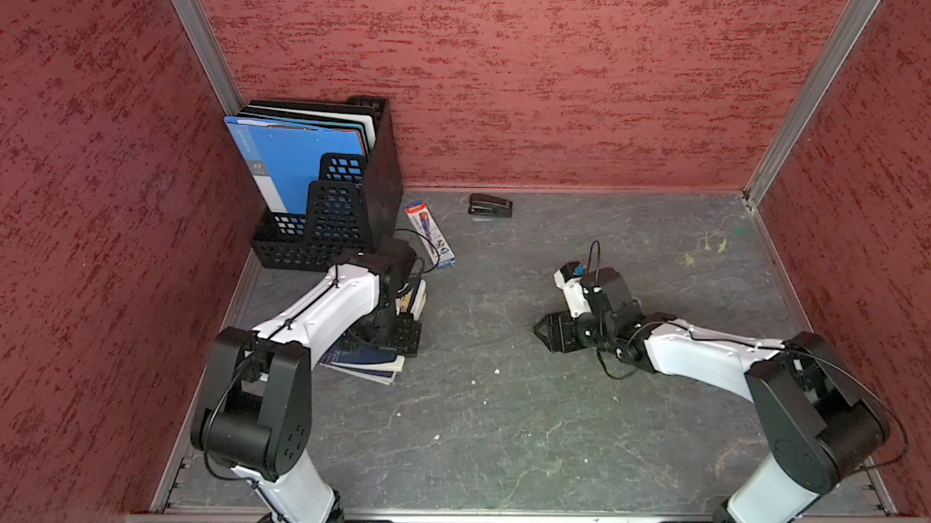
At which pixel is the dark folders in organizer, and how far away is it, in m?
(295, 112), 0.926 m
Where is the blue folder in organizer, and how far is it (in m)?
(284, 159), 0.940 m
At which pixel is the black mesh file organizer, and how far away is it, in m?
(357, 198), 0.882 m
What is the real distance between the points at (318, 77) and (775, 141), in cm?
100.7
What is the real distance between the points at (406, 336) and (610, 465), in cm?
40.1
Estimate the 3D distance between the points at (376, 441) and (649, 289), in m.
0.618
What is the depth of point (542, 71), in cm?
100.9
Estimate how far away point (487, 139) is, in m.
1.143
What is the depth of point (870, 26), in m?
0.902
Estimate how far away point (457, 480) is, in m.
0.821
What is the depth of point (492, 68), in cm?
100.0
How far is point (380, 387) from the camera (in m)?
0.915
